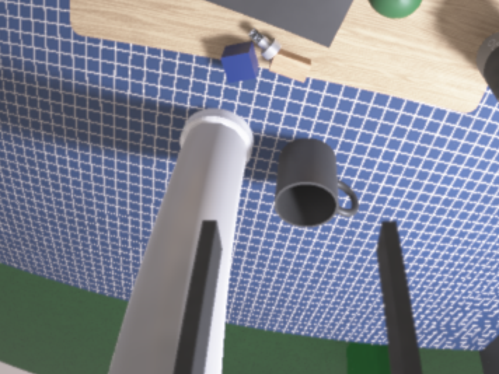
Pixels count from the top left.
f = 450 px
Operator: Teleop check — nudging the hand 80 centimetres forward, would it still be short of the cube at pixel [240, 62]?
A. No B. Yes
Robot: A. No
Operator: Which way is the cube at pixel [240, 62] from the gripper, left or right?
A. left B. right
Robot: A. left
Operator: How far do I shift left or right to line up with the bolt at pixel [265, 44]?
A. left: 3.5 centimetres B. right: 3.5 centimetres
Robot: A. left: 3.5 centimetres
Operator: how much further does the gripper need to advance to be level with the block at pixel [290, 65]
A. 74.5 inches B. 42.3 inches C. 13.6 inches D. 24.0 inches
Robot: C. 13.6 inches
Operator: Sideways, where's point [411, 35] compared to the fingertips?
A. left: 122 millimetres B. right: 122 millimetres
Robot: B. right: 122 millimetres
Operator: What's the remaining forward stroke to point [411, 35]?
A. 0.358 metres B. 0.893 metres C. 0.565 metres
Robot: A. 0.358 metres
